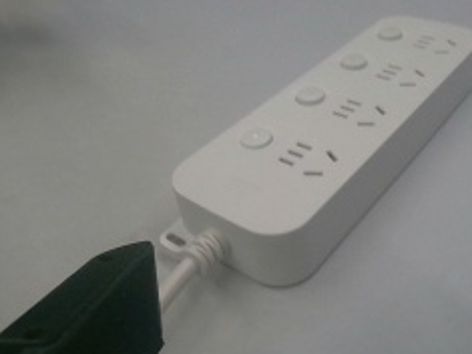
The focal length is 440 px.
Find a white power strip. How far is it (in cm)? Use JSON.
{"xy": [282, 184], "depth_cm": 17.5}
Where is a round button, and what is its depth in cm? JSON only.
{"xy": [256, 139], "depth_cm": 19.6}
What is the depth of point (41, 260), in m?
0.196
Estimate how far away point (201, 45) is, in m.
0.347
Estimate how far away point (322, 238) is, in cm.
17.6
